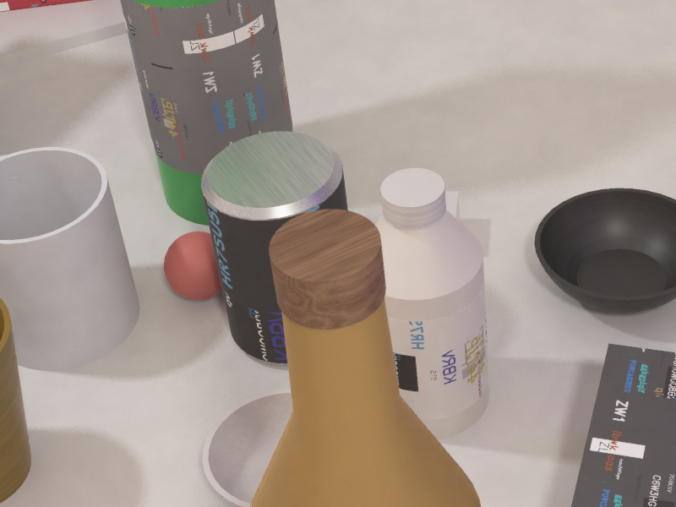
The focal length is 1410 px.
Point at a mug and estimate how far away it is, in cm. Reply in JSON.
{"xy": [66, 267], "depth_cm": 74.6}
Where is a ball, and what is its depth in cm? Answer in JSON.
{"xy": [193, 266], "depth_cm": 79.5}
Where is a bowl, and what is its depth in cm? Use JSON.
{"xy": [612, 248], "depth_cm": 81.4}
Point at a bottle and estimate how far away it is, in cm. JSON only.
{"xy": [433, 303], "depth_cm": 66.1}
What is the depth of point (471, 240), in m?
0.675
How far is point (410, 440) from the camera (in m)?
0.413
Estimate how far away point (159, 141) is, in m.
0.852
